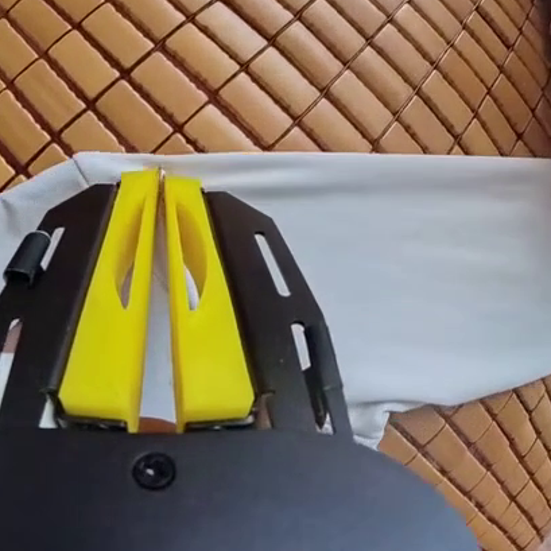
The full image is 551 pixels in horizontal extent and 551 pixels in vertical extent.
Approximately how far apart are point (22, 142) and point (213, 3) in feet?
0.449

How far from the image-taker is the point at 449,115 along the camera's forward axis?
0.227 m

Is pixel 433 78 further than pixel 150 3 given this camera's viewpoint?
Yes

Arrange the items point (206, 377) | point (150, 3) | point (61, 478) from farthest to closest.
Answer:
point (150, 3) → point (206, 377) → point (61, 478)

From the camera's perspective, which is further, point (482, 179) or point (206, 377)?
point (482, 179)

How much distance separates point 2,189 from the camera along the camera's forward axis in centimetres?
16.0

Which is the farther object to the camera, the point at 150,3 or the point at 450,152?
the point at 450,152

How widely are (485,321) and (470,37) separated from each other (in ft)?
0.632

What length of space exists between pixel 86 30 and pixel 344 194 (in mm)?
171

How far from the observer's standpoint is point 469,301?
229 millimetres

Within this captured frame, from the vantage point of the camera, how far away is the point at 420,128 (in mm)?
222

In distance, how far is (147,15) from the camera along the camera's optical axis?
0.547 ft

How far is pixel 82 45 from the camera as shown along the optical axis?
0.159m

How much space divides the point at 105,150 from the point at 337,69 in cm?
14.2

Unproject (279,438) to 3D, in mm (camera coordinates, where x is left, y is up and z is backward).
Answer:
(-2, -26, -61)

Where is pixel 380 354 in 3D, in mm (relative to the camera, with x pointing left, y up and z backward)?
(-60, -46, -218)

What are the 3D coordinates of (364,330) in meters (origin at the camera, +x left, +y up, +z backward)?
(-0.049, -0.031, -0.214)

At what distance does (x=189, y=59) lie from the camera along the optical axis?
178 mm

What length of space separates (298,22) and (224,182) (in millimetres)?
109

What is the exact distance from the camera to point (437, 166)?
0.211 metres

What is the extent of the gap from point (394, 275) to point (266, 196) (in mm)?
85

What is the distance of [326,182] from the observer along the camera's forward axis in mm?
201

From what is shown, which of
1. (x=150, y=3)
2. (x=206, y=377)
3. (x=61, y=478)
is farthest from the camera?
(x=150, y=3)
